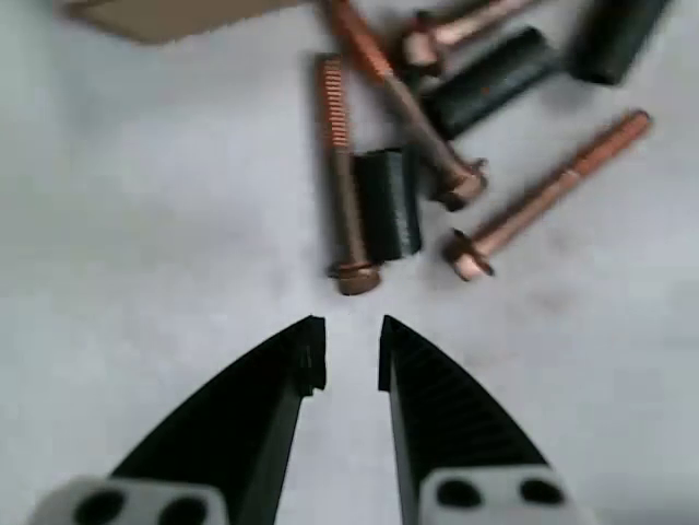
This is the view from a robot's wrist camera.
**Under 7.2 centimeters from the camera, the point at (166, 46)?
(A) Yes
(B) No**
(B)

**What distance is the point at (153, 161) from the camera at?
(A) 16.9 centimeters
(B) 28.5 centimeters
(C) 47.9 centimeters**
(A)

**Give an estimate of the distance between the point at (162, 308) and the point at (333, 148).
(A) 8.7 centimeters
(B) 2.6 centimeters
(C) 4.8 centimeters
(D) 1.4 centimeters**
(A)

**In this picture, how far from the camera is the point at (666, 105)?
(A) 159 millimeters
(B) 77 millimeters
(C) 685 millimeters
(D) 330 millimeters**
(A)

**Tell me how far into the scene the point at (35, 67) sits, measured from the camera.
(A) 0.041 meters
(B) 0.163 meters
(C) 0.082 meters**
(B)

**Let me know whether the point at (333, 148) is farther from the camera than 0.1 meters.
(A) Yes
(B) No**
(A)

